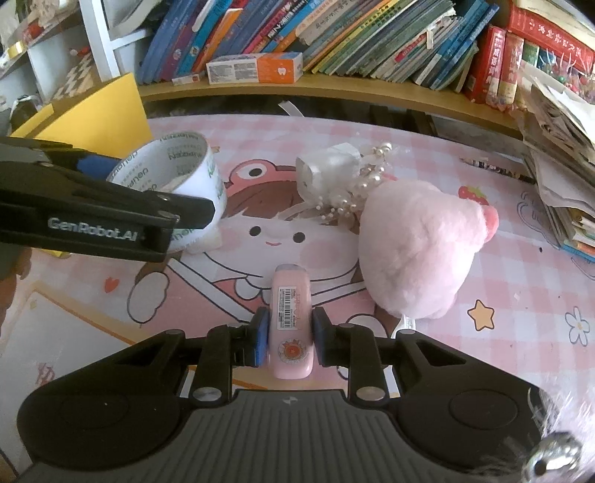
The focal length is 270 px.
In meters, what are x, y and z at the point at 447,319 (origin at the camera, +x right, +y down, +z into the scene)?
(0.112, 0.050, 0.167)

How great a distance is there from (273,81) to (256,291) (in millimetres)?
325

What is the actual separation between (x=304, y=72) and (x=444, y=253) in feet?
1.292

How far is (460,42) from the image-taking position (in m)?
0.268

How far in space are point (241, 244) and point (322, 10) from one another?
36.9cm

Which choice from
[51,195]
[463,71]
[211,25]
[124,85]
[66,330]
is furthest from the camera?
[211,25]

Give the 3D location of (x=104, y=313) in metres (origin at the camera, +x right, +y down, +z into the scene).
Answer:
(-0.148, 0.054, 0.185)

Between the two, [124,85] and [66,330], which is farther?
[124,85]

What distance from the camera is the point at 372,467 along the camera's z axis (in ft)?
0.114

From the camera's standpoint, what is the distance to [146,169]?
0.192 metres

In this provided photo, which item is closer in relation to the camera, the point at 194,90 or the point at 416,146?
the point at 416,146

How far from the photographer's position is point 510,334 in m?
0.150

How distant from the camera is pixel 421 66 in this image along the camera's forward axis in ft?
1.069

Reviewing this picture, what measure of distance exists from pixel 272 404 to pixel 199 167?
0.436ft

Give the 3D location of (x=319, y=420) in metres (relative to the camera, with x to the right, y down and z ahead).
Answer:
(0.006, 0.035, 0.048)

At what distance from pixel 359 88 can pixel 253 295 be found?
0.325 metres

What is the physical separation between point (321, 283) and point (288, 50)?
0.388m

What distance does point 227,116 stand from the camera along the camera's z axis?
1.253 feet

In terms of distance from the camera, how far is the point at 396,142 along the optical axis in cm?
30.9

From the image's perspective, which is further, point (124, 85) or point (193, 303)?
point (124, 85)

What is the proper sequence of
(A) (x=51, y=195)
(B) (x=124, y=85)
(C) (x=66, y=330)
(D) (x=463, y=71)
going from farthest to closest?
(D) (x=463, y=71)
(B) (x=124, y=85)
(C) (x=66, y=330)
(A) (x=51, y=195)

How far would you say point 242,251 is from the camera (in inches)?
8.53

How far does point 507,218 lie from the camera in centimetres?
22.2
